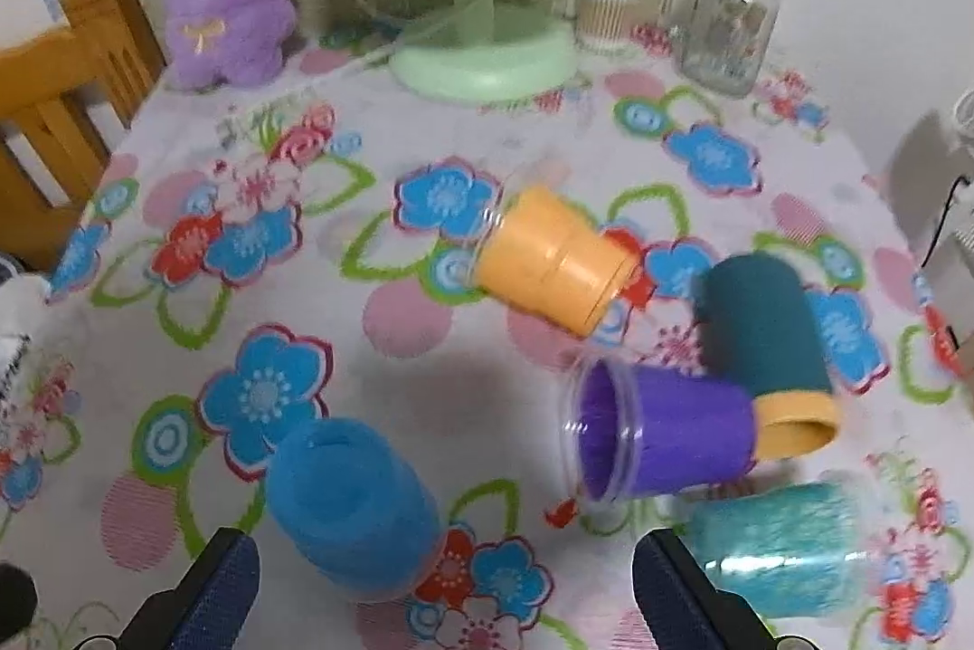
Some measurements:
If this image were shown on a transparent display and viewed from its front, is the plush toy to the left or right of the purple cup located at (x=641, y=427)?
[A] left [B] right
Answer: [A]
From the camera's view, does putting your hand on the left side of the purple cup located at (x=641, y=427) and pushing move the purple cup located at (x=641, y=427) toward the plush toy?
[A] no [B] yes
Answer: [A]
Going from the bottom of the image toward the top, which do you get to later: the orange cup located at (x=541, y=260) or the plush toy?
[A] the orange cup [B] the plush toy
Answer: [B]
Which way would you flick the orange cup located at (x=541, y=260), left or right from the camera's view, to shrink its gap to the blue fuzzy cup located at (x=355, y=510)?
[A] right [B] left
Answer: [B]
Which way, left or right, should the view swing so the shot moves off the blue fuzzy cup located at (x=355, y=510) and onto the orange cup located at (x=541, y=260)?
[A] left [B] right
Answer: [B]
